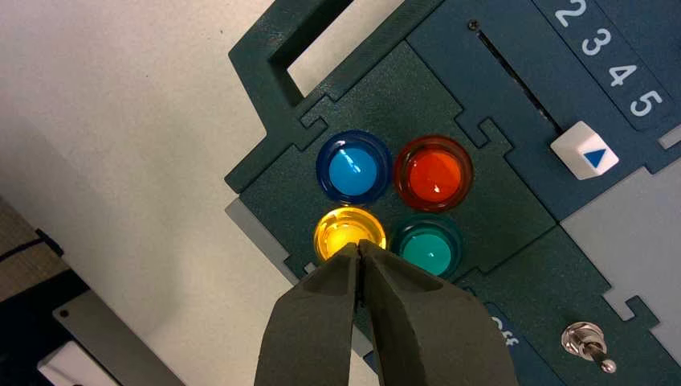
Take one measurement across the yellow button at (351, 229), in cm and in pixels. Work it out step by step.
True size ~ 3.0 cm
Edge pixels: (314, 238), (380, 224)
Size in pixels = sqrt((380 - 314)**2 + (238 - 224)**2) = 67 px
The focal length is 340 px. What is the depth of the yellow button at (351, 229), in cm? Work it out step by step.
Depth = focal length * true size / size in pixels = 340 * 3.0 / 67 = 15.2 cm
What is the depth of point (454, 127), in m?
0.139
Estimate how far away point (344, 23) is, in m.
0.222
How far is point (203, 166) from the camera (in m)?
0.249
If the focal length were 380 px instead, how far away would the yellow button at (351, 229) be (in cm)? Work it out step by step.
Depth = focal length * true size / size in pixels = 380 * 3.0 / 67 = 17.0 cm
